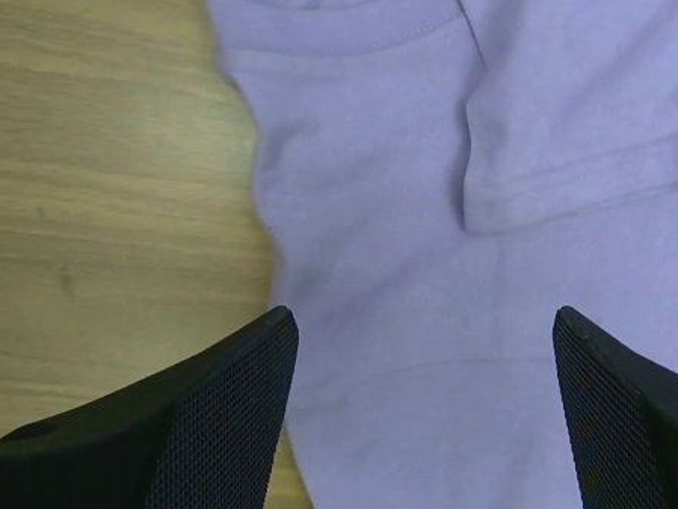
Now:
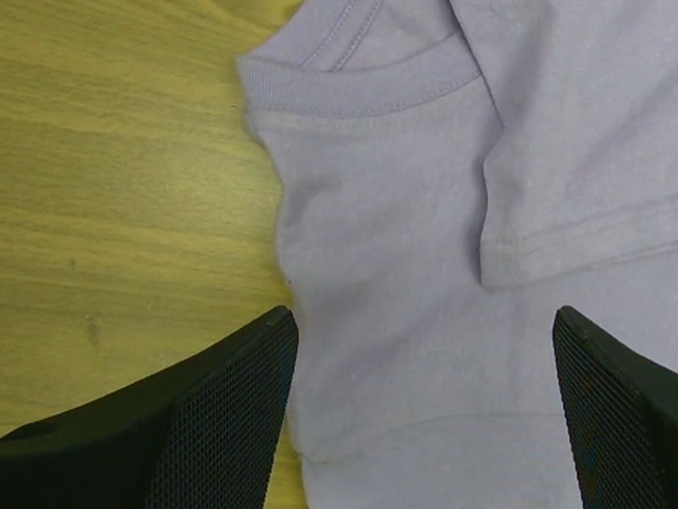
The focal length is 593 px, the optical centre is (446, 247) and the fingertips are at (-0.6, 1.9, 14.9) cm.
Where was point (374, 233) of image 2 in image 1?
[354, 178]
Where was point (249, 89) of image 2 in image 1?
[221, 27]
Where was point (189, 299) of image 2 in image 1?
[165, 248]
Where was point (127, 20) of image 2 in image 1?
out of view
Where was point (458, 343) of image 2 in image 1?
[441, 289]
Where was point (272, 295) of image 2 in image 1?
[252, 243]
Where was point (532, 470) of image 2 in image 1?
[515, 415]
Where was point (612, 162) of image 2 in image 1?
[597, 105]
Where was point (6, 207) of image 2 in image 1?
out of view
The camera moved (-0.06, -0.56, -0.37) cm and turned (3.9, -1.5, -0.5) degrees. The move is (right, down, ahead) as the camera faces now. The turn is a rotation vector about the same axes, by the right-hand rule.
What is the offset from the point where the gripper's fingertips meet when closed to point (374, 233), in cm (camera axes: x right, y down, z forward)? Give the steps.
Same point in image 1: (354, 178)
Lens distortion: small
Corrected for the turn = (354, 178) rotated by (-3.9, 1.5, 0.5) degrees = (371, 218)
Parallax in y = 218 - 233 = -15 px
Pixels from centre = 218 - 247 = -29 px
Depth = (focal length × move down - pixels from centre × move ahead) / parallax = (593 × (-0.56) - (-29) × (-0.37)) / (-15) = (-332.08 - 10.73) / (-15) = -342.81 / (-15) = 22.9 cm
Right of the camera = (x - centre x) × depth / focal length = (374 - 446) × 22.9 / 593 = -2.8 cm
Down from the camera = (y - centre y) × depth / focal length = (233 - 247) × 22.9 / 593 = -0.5 cm
Offset = (right, down, depth) - fingertips = (-2.8, -0.5, 22.9) - (-0.6, 1.9, 14.9) = (-2.2, -2.4, 8.0) cm
Between the fingers? no
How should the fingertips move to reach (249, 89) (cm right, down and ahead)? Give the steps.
Same point in image 1: (221, 27)
Lens distortion: small, but there's too little parallax to triangulate reliably
Estimated depth ≈ 21.6 cm
Right of the camera = (x - centre x) × depth / focal length = (249 - 446) × 21.6 / 593 = -7.2 cm
Down from the camera = (y - centre y) × depth / focal length = (89 - 247) × 21.6 / 593 = -5.8 cm
Offset = (right, down, depth) - fingertips = (-7.2, -5.8, 21.6) - (-0.6, 1.9, 14.9) = (-6.6, -7.7, 6.7) cm
Between the fingers? no
